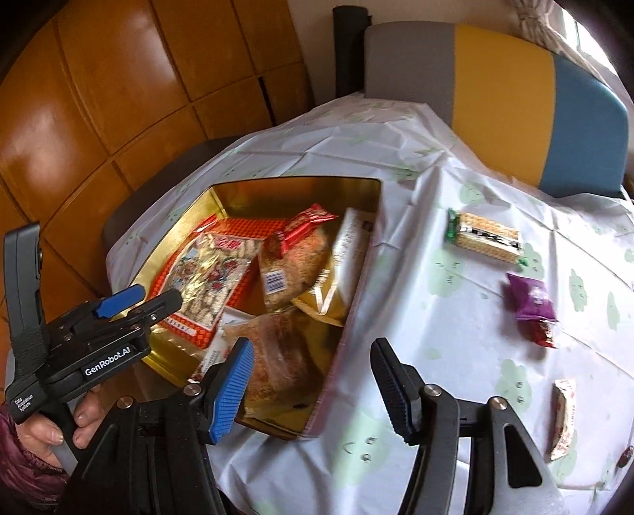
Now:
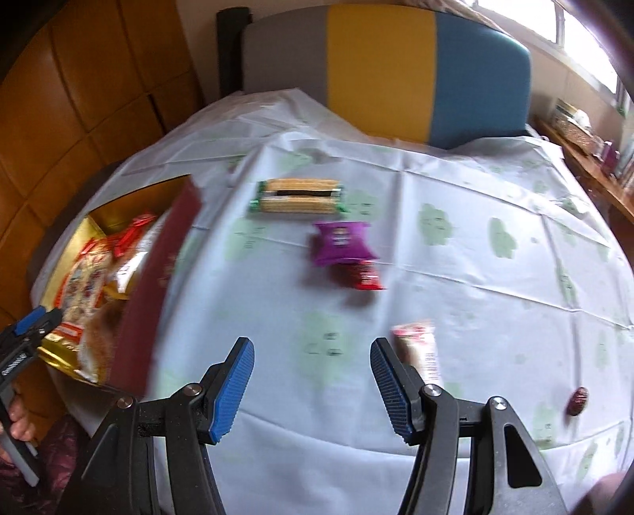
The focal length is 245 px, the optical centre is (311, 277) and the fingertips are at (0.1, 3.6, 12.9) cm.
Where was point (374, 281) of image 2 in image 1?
[551, 340]
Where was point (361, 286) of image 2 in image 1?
[543, 343]
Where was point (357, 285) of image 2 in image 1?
[541, 341]
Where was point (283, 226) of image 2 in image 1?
[476, 266]
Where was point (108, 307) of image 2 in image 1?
[278, 320]
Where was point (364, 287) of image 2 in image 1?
[544, 344]
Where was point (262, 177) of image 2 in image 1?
[447, 205]
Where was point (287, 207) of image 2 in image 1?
[481, 248]
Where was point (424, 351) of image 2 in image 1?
[571, 403]
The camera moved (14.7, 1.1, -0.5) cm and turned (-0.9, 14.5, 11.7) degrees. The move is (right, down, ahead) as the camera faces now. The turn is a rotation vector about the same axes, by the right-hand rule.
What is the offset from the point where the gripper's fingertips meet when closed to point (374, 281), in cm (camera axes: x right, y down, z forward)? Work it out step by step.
In image 1: (551, 340)
Lens distortion: too large to triangulate
Depth by eye ~ 20.8 cm
Right of the camera ~ 5.5 cm
Down from the camera ~ 0.4 cm
From the fingertips = (right, down, depth) - fingertips = (5.5, 0.4, 20.8) - (0.1, 3.6, 12.9) = (5.4, -3.2, 7.9) cm
Between the fingers? no
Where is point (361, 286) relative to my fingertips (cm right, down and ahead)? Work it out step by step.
In image 1: (543, 343)
Lens distortion: too large to triangulate
Depth by eye ~ 20.9 cm
Right of the camera = (x - centre x) * depth / focal length = (361 - 311) * 20.9 / 245 = 4.3 cm
Down from the camera = (y - centre y) * depth / focal length = (286 - 277) * 20.9 / 245 = 0.8 cm
From the fingertips = (right, down, depth) - fingertips = (4.3, 0.8, 20.9) - (0.1, 3.6, 12.9) = (4.2, -2.8, 8.0) cm
Between the fingers? no
